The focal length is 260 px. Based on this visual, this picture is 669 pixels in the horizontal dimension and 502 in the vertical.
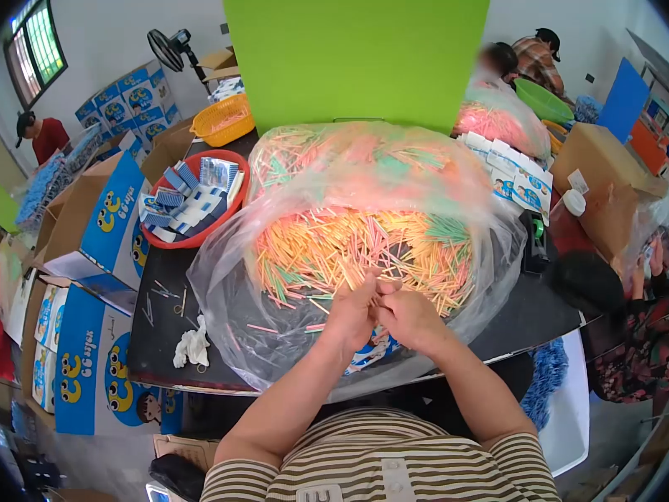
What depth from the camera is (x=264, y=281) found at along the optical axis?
49.8cm

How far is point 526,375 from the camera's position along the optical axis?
39.3 cm

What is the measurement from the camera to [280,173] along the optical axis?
0.498 meters

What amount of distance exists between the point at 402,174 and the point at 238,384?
52.7 cm

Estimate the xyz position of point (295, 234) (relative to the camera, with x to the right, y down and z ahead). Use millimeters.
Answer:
(-79, -33, 521)

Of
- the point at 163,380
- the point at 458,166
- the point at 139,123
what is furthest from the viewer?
the point at 139,123

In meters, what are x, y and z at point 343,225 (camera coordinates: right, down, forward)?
(0.018, -0.052, 0.531)

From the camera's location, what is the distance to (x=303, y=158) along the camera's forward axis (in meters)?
0.517

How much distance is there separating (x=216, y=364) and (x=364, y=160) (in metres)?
0.503

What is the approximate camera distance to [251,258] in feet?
1.670

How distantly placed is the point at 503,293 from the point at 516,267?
0.060 metres

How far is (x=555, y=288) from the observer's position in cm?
45.8

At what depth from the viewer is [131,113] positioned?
1353mm

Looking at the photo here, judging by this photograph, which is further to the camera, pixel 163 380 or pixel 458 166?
pixel 458 166

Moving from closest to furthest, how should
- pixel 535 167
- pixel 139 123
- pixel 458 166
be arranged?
pixel 458 166, pixel 535 167, pixel 139 123

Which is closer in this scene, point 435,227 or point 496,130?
point 435,227

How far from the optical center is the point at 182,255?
0.537 meters

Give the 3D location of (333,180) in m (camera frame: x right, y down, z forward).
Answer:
(-0.002, -0.138, 0.492)

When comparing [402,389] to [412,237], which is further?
[402,389]

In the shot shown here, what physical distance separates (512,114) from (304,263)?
81.0 centimetres

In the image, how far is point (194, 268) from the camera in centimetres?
38.8

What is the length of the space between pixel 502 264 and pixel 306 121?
624 millimetres

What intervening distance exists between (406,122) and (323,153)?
1.116ft
